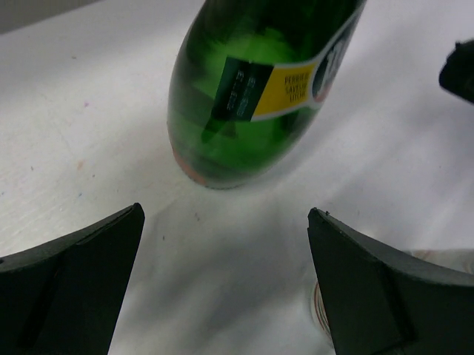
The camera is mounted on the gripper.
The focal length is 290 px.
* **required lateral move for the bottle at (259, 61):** right
